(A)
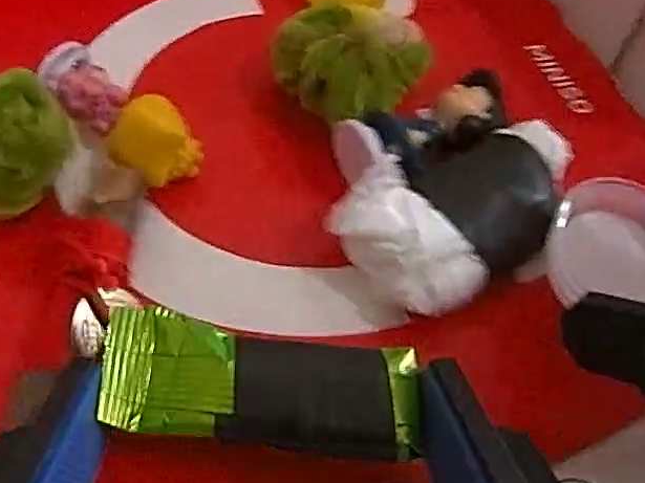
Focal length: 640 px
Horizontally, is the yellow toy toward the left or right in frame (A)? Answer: left
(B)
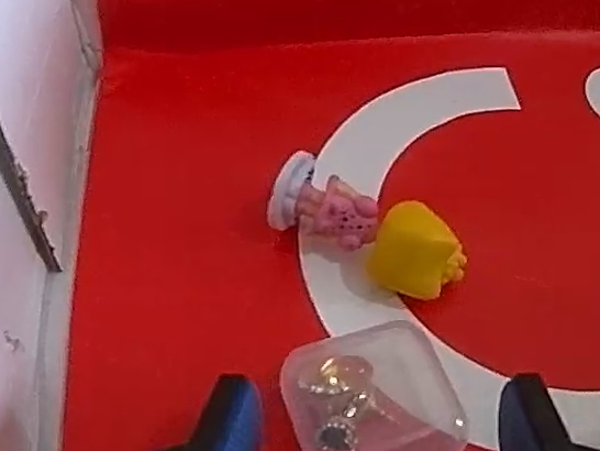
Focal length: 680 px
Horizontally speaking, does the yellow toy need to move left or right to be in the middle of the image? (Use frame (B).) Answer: left
